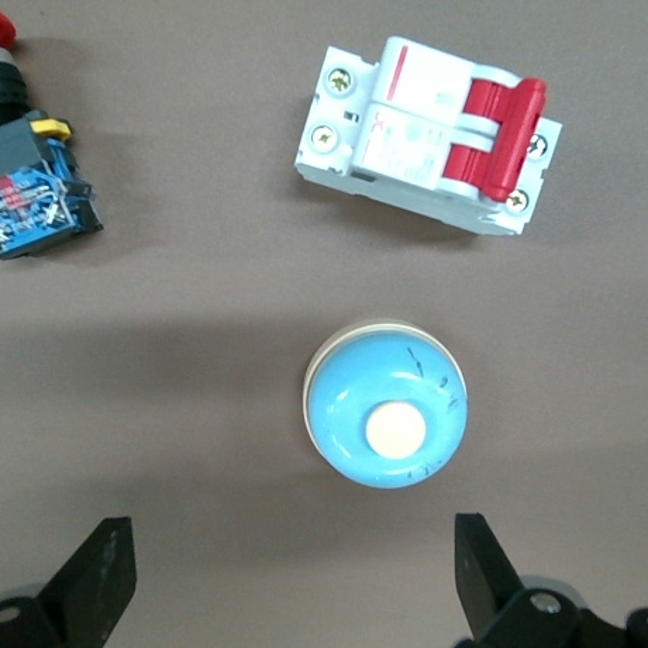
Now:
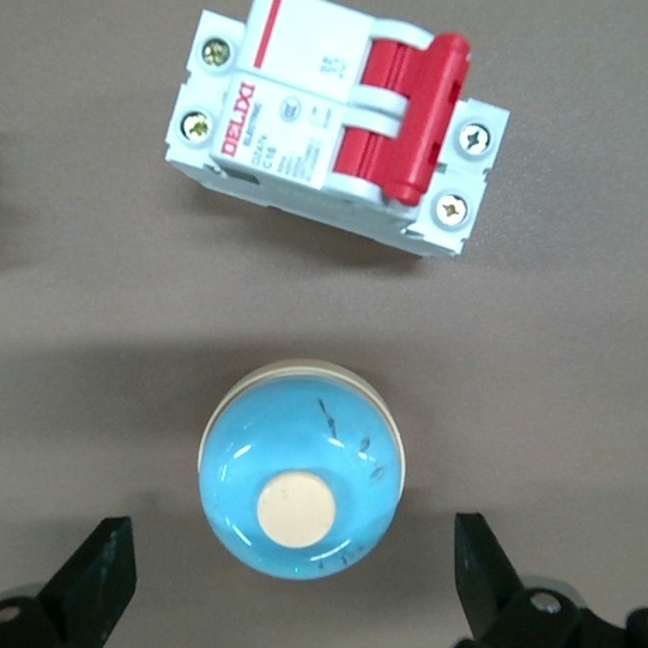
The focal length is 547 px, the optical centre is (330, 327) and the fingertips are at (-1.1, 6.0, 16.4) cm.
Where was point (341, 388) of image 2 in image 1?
[421, 339]
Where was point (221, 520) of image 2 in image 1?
[330, 442]
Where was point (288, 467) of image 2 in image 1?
[388, 398]
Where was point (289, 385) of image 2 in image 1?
[381, 337]
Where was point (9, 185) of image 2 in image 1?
[141, 178]
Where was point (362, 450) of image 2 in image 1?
[442, 386]
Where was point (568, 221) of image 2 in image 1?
[596, 204]
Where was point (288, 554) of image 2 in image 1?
[385, 465]
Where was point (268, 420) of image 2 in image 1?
[368, 364]
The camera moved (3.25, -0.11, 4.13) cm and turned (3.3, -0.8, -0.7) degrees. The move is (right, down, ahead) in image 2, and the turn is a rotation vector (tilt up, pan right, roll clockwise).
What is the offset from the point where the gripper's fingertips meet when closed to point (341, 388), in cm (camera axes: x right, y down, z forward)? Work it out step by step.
Same point in image 1: (421, 339)
Lens distortion: small
Corrected for the turn = (421, 339) rotated by (-3.3, 0.8, 0.7) degrees = (429, 372)
Disparity in x = 429 - 341 = 88 px
Pixels from centre = 429 - 330 = 99 px
Depth = (focal length · move right - pixels from centre · move ahead) / disparity = (547 · 3.25 - 99 · 4.13) / 88 = (1777.75 - 408.87) / 88 = 1368.88 / 88 = 15.6 cm
Right of the camera = (x - centre x) · depth / focal length = (341 - 330) · 15.6 / 547 = 0.3 cm
Down from the camera = (y - centre y) · depth / focal length = (388 - 327) · 15.6 / 547 = 1.7 cm
Offset = (right, down, depth) - fingertips = (0.3, 1.7, 15.6) - (-1.1, 6.0, 16.4) = (1.4, -4.3, -0.8) cm
Between the fingers? no
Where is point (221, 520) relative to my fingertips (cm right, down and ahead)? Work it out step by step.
Same point in image 1: (330, 442)
Lens distortion: small
Corrected for the turn = (330, 442) rotated by (-3.3, 0.8, 0.7) degrees = (336, 475)
Disparity in x = 336 - 221 = 115 px
Pixels from centre = 336 - 330 = 6 px
Depth = (focal length · move right - pixels from centre · move ahead) / disparity = (547 · 3.25 - 6 · 4.13) / 115 = (1777.75 - 24.78) / 115 = 1752.97 / 115 = 15.2 cm
Right of the camera = (x - centre x) · depth / focal length = (221 - 330) · 15.2 / 547 = -3.0 cm
Down from the camera = (y - centre y) · depth / focal length = (520 - 327) · 15.2 / 547 = 5.4 cm
Offset = (right, down, depth) - fingertips = (-3.0, 5.4, 15.2) - (-1.1, 6.0, 16.4) = (-1.9, -0.6, -1.2) cm
Between the fingers? yes
